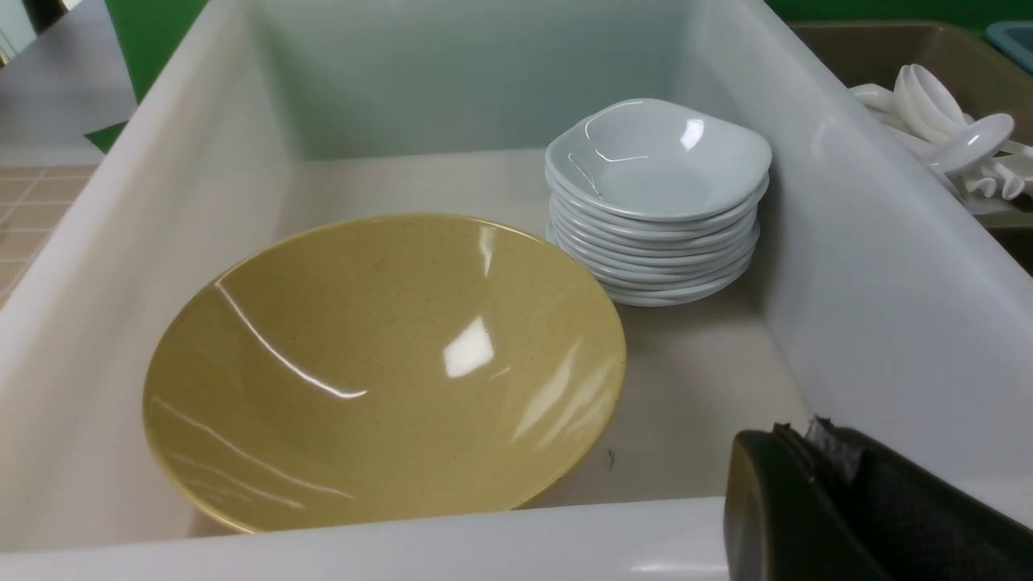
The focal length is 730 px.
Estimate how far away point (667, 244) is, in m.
0.424
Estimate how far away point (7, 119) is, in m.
0.728
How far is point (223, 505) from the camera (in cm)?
28.4
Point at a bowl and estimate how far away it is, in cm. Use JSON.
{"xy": [385, 374], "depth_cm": 41.2}
